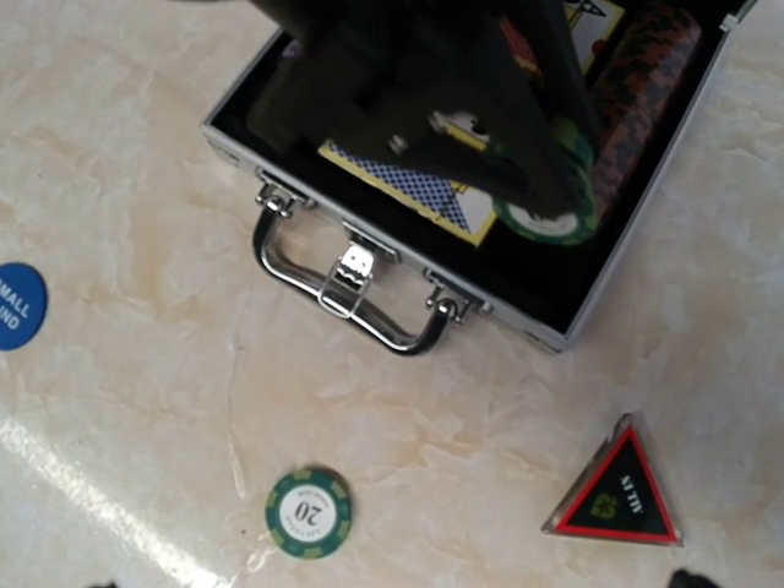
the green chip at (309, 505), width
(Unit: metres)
My estimate is 0.039 m.
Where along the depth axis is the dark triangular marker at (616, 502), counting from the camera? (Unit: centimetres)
It's roughly 27.1 cm from the lens.
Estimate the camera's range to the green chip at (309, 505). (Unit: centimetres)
27.9 cm.
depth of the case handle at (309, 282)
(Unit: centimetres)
Maybe 30.0 cm.
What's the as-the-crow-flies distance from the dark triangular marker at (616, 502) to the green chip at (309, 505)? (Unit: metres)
Estimated: 0.142 m.
